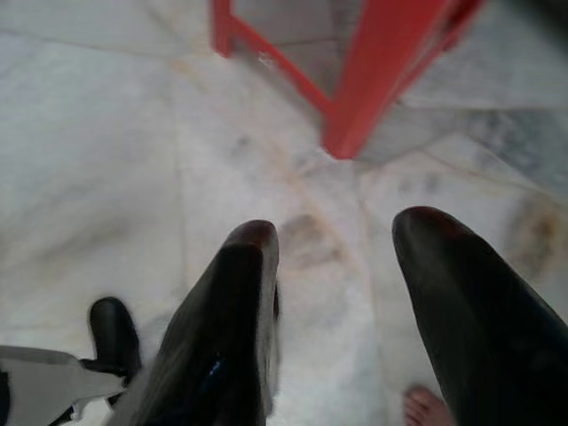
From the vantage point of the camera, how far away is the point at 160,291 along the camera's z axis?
0.628m

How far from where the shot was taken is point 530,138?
693mm

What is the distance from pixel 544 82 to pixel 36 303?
1.079 metres

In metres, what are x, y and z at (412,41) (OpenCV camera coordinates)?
(0.116, -0.149, 0.318)

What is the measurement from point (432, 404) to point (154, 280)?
0.531 metres

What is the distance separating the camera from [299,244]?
641 mm

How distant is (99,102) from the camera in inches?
25.42

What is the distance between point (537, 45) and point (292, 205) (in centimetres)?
66.1

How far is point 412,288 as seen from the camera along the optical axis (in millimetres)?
97

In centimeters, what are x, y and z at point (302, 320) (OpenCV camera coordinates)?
(3.5, 20.0, 63.3)

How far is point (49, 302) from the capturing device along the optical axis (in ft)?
2.044

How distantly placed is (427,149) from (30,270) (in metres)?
0.742

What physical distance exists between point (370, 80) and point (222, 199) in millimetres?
344

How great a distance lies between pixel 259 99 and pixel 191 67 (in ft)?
0.455

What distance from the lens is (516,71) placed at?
74.6 centimetres

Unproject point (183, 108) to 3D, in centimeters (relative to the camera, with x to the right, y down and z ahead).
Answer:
(-18.0, -18.0, 64.8)

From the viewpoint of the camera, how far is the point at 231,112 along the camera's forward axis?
0.649 m

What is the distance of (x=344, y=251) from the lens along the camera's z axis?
2.106ft
